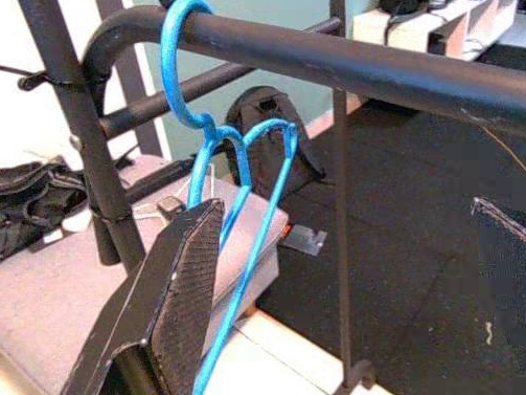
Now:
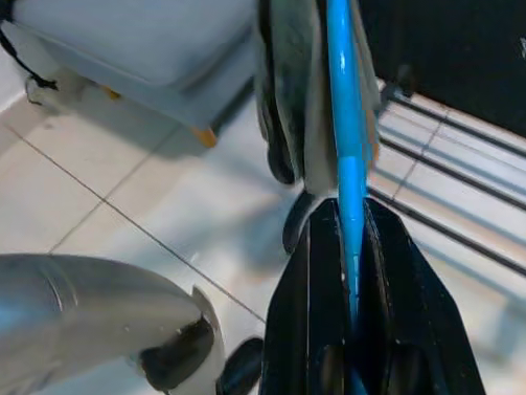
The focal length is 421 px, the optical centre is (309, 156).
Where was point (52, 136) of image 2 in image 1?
out of view
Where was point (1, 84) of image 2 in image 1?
out of view
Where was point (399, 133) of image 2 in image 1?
out of view
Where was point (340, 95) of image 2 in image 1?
moved
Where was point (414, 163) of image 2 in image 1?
out of view
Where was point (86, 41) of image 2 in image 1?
[16, 341]
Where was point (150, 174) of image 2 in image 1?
out of view
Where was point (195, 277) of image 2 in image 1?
out of view
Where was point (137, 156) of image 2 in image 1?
out of view
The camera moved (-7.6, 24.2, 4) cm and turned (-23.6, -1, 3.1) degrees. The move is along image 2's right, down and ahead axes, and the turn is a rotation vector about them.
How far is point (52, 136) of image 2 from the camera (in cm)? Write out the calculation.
Match in image 1: out of view, so can't triangulate
Depth: about 109.0 cm
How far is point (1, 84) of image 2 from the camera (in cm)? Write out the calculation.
Match in image 1: out of view, so can't triangulate
Depth: about 99.5 cm
